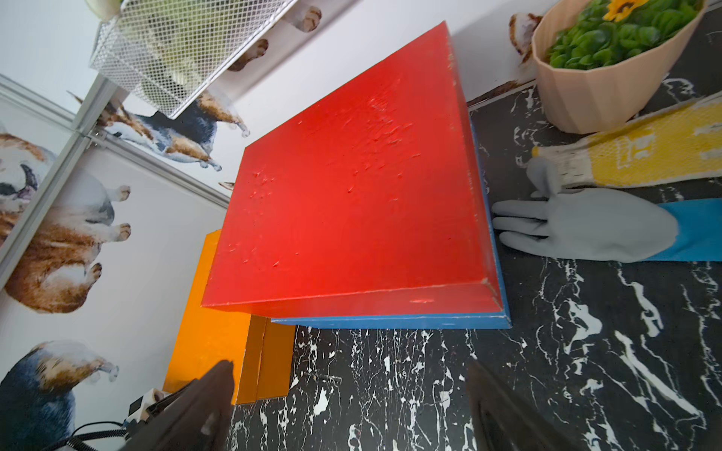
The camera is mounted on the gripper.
**Question:** From the camera's perspective, should a hand pushing the grey rubber glove sideways toward the gripper start on its left or right side?
**Answer:** right

**Question:** Gripper shoves the grey rubber glove sideways, camera view: which way does it go, left or right?
**Answer:** right

